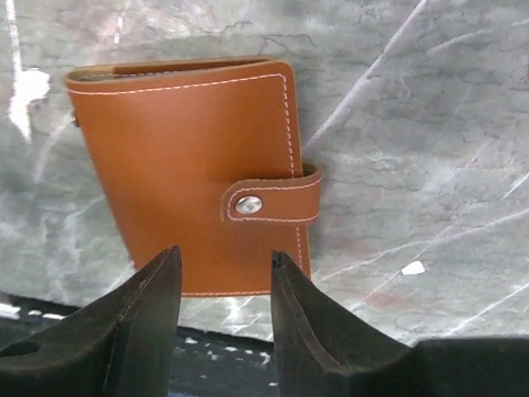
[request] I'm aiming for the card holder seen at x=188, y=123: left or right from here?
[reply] left
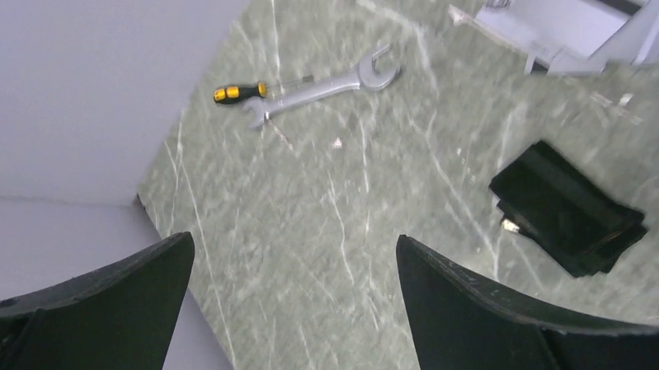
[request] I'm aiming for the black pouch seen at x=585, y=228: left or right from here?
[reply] right
